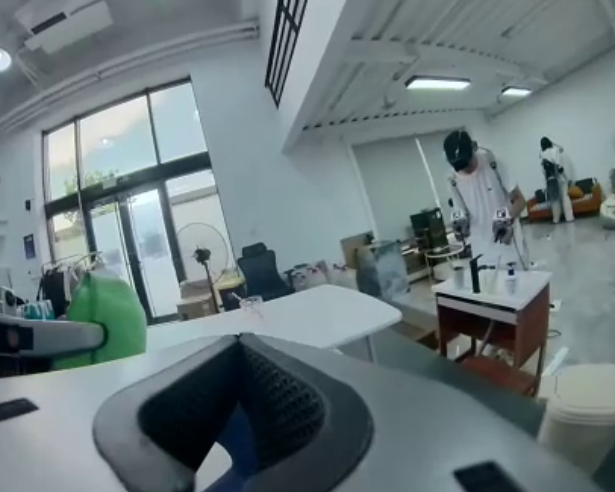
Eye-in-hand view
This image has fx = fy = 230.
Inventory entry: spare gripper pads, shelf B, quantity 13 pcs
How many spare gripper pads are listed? The entry lists 13 pcs of spare gripper pads.
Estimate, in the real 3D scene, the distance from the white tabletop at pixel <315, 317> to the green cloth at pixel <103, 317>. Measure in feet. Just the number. 2.5
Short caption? People working in a bright workshop
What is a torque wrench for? It tightens a bolt or nut to a set torque.
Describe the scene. A bright, high-ceilinged room with white walls has tall windows on the left and a white table in the middle. On the right, a person in a dark cap stands at a small wooden stand with a white top, and another person is farther back near an orange sofa. A standing fan and a dark office chair are near the windows.
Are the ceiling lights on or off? The ceiling lights are on.
